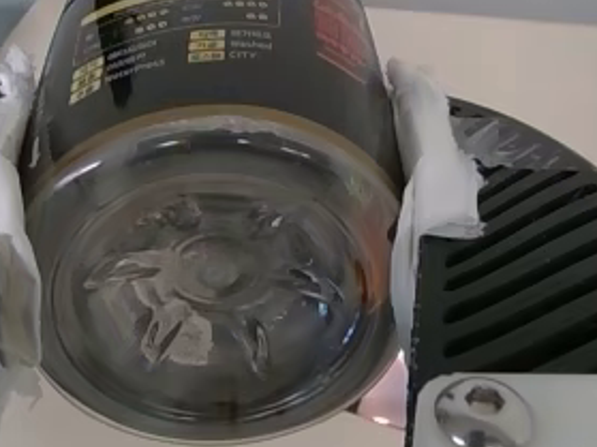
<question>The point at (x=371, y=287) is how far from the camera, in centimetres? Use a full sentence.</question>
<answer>In this image, the depth of the point at (x=371, y=287) is roughly 11.2 centimetres.</answer>
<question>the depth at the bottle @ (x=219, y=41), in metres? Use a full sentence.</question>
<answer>The bottle @ (x=219, y=41) appears at a camera distance of 0.108 metres.</answer>
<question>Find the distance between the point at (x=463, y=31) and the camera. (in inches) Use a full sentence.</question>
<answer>The depth of the point at (x=463, y=31) is 19.6 inches.</answer>
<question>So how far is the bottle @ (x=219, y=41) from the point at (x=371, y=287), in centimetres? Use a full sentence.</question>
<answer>As the crow flies, the bottle @ (x=219, y=41) to the point at (x=371, y=287) is 3.8 centimetres.</answer>
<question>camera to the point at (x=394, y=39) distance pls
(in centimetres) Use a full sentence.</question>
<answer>The point at (x=394, y=39) sits 51.3 centimetres from the camera.</answer>
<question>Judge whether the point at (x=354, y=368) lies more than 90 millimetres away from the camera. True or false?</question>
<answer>true</answer>
